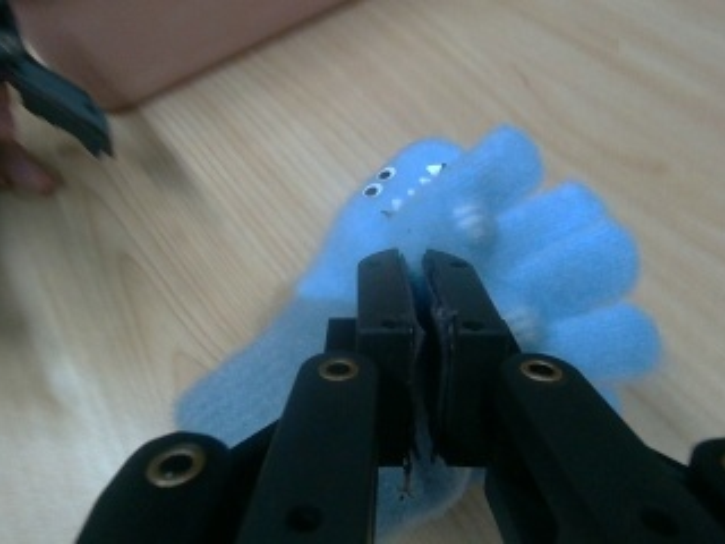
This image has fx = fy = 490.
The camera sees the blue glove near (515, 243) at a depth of 129 mm.
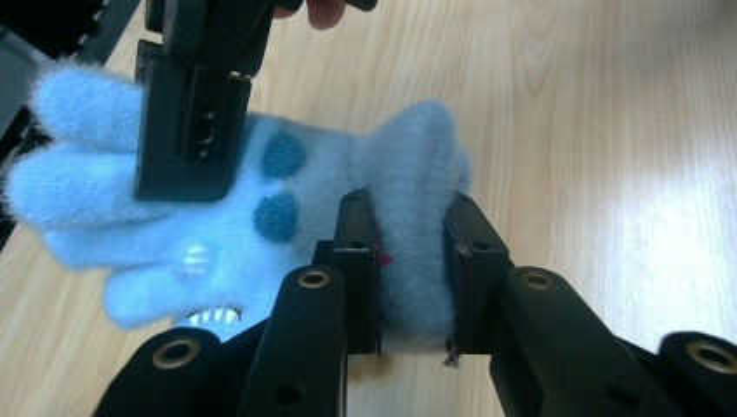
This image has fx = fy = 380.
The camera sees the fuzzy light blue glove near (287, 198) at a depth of 101 mm.
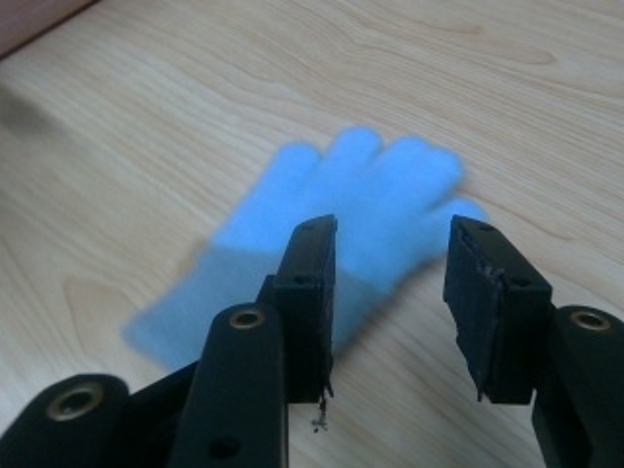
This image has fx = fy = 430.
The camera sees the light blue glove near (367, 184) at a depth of 166 mm.
